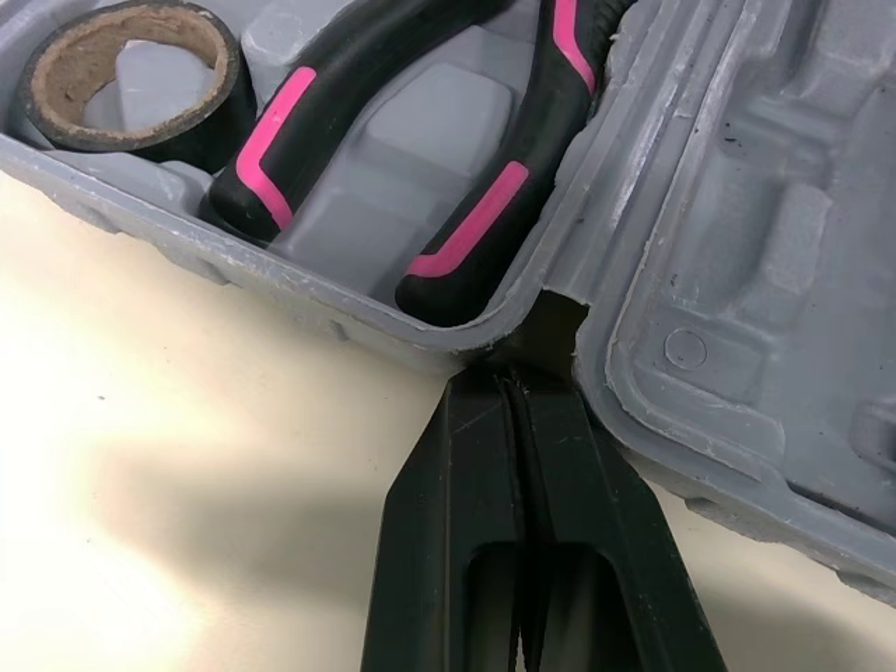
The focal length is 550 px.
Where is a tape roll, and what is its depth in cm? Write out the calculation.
Position in the image: (73, 63)
Endpoints: (30, 61), (254, 95)
Apparent span = √((254 - 30)² + (95 - 61)²) = 227 px
Physical span ≈ 4.4 cm
Distance from the camera = focal length × physical span / apparent span = 550 × 4.4 / 227 = 10.7 cm
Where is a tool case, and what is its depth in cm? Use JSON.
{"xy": [714, 237], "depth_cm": 10.2}
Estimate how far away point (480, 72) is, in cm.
12.0
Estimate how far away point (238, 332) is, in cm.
9.9
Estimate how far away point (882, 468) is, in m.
0.091
